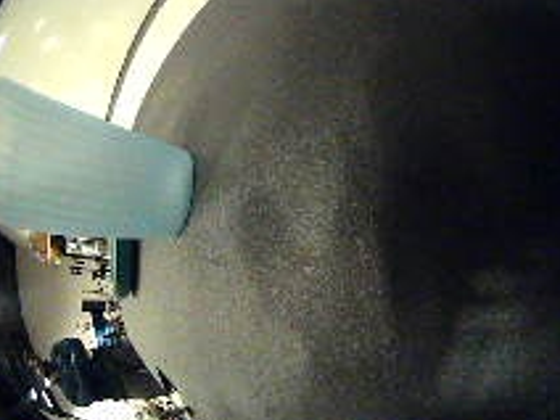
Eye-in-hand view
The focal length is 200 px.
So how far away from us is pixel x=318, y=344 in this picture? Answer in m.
0.069

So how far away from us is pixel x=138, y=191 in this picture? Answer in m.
0.114

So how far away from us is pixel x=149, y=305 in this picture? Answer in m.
0.230

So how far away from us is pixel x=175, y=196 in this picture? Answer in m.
0.134

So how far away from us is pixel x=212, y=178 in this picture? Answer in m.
0.132

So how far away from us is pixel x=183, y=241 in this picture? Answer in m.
0.154

